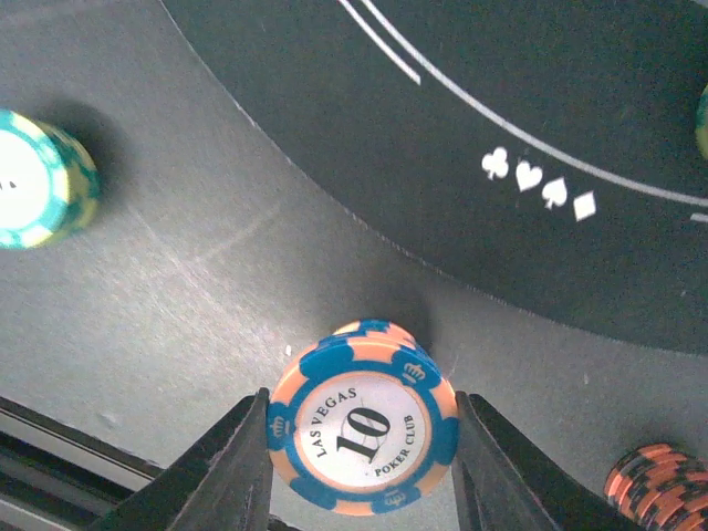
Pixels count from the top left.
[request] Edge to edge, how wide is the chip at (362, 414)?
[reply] 4 centimeters
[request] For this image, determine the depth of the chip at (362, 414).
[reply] 9 centimeters
